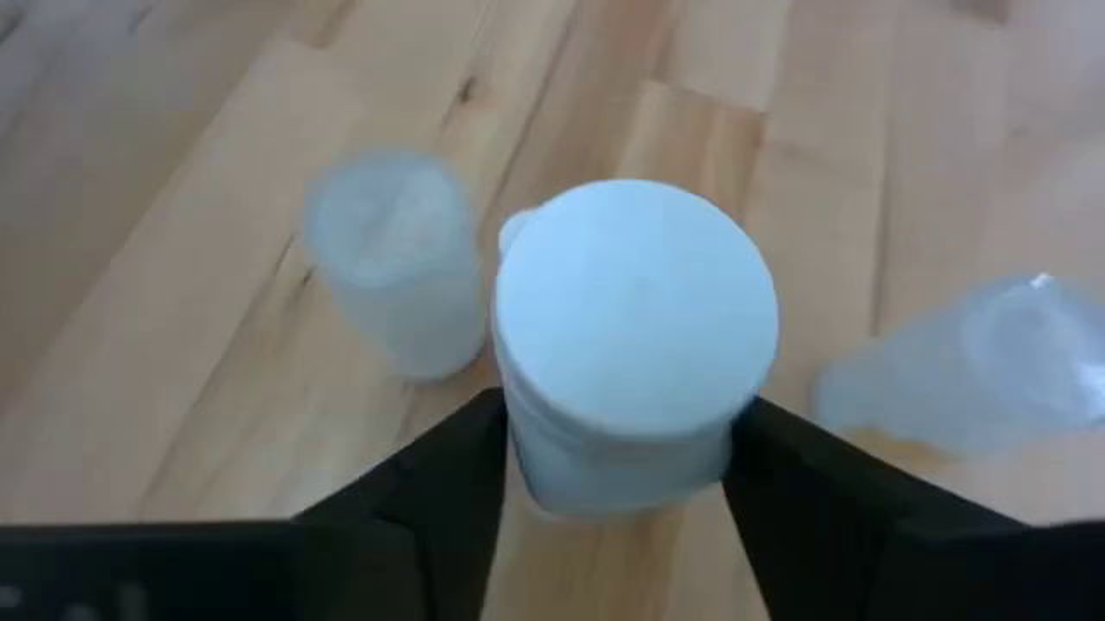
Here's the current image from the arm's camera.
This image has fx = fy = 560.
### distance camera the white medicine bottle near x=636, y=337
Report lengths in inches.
Somewhere near 3.1 inches.

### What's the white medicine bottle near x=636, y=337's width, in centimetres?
It's about 4.1 centimetres across.

